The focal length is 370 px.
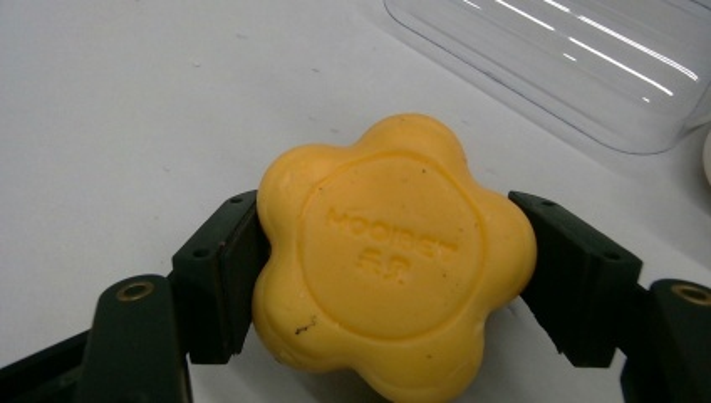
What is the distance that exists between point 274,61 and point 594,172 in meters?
0.124

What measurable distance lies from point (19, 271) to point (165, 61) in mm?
88

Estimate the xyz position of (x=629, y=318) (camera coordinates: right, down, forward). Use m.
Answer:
(0.050, 0.021, 0.066)

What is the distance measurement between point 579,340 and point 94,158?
14.9cm

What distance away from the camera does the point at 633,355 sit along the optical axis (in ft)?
0.211

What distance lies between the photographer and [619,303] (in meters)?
0.066

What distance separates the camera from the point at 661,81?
14.0cm

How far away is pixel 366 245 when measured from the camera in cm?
6.7

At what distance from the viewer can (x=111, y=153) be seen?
126 millimetres

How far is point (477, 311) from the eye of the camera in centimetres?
6.6

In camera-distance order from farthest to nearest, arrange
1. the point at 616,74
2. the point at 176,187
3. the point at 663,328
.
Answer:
1. the point at 616,74
2. the point at 176,187
3. the point at 663,328

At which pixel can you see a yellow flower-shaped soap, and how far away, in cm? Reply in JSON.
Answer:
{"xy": [389, 252], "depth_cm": 6.7}

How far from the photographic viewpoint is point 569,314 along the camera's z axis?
7.1cm

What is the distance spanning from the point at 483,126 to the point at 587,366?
0.278 ft

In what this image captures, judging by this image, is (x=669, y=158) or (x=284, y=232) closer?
(x=284, y=232)

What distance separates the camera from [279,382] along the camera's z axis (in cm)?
9.7

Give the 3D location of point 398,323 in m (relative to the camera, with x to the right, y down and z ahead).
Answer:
(0.008, 0.022, 0.066)

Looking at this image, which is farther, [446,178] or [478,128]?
[478,128]
